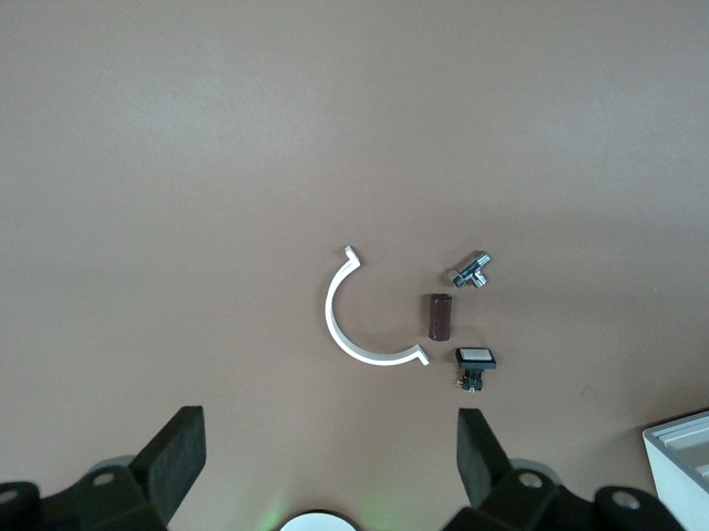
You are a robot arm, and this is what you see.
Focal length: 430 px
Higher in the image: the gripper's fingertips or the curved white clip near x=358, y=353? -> the curved white clip near x=358, y=353
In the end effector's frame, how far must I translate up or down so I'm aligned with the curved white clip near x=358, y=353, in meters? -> down by 0.093 meters
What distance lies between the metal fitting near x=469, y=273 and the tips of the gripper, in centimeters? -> around 44.3 centimeters
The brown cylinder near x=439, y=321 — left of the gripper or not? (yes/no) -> no
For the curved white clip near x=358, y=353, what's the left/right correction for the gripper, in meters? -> right by 0.010 meters
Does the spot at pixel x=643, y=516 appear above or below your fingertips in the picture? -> below
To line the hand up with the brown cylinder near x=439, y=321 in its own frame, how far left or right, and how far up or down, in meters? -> right by 0.120 meters, down by 0.044 meters
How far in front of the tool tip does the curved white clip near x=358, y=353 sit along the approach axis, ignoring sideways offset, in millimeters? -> around 435 millimeters
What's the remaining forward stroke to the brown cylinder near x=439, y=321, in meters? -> around 0.418 meters
